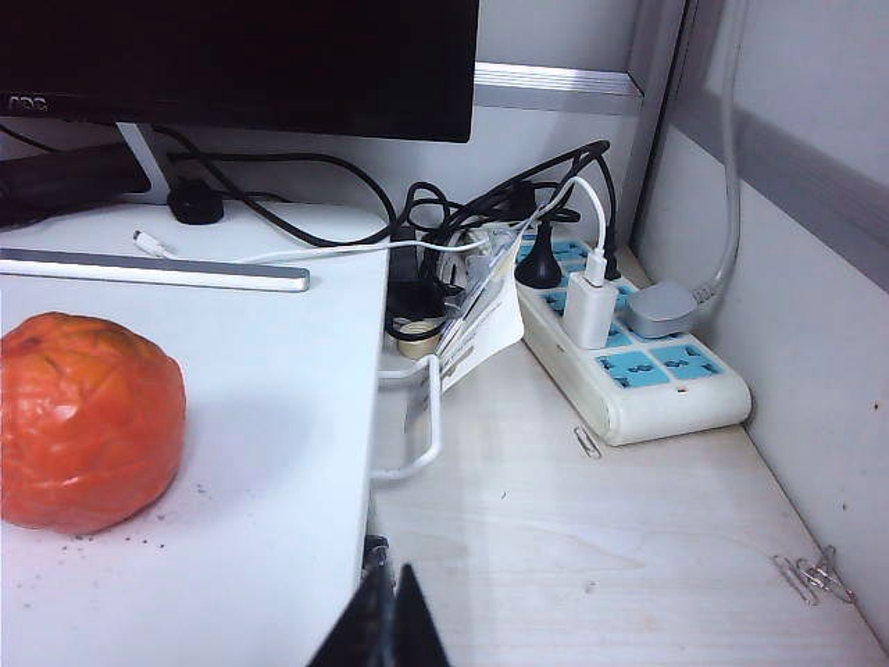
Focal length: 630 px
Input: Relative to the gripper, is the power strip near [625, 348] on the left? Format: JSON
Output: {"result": false}
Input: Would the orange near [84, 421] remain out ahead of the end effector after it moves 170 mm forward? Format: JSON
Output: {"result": false}
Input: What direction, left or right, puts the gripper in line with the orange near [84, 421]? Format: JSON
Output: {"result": "left"}
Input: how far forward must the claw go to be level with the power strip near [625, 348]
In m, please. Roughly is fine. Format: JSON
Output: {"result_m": 0.29}
